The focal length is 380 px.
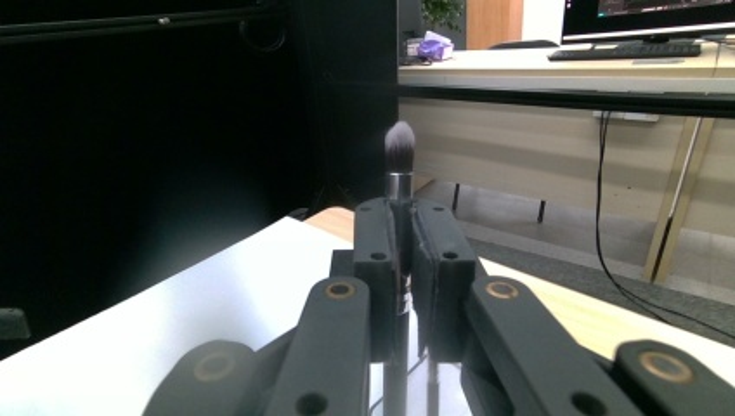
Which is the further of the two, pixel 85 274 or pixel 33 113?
pixel 85 274

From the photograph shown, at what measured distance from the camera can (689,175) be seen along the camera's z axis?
110.9 cm

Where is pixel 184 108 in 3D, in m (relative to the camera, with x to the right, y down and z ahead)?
(-0.552, -0.298, 1.135)

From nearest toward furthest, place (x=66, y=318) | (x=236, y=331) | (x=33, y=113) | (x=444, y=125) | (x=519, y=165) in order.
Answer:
1. (x=236, y=331)
2. (x=33, y=113)
3. (x=66, y=318)
4. (x=519, y=165)
5. (x=444, y=125)

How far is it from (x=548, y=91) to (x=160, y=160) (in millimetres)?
1086

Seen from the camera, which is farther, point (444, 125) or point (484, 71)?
point (444, 125)

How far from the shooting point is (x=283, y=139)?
142.3 centimetres

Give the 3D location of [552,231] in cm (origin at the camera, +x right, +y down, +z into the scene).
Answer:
(82.4, 11.0, 167.1)

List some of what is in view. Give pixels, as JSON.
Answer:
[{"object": "purple-grey bristles", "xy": [399, 146]}]

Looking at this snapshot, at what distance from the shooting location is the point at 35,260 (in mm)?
939

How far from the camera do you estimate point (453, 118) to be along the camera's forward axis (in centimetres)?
153.0

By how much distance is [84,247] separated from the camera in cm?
100.6

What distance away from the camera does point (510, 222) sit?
1773 millimetres

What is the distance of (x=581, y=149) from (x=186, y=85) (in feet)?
4.217

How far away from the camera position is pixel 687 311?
118.8 cm

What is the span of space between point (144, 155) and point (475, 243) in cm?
130.9

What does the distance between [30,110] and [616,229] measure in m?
2.028

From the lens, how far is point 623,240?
5.036 feet
